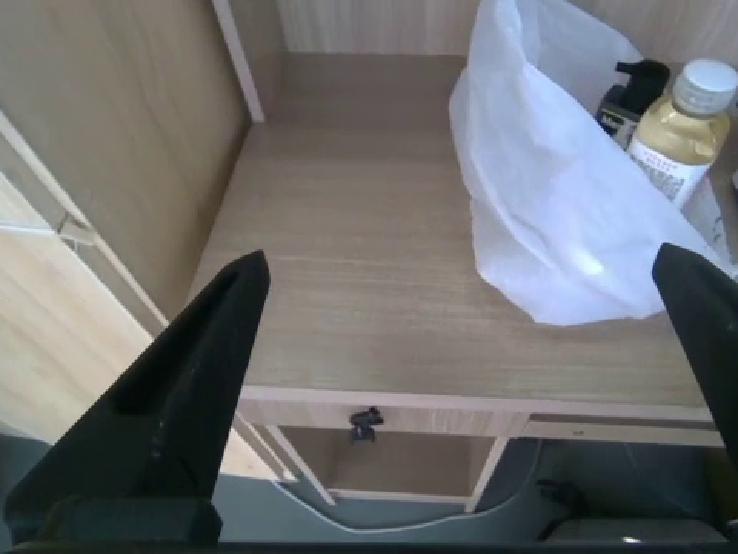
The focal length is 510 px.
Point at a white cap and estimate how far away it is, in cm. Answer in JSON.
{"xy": [708, 83], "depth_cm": 35.6}
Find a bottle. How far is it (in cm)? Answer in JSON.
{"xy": [683, 128], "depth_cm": 38.0}
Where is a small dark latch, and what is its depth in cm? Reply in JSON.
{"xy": [369, 417], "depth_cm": 45.5}
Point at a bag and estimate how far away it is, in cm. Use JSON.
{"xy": [577, 220], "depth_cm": 40.6}
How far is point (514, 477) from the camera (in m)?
1.077
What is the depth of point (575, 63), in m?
0.555
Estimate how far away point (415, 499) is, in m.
0.989
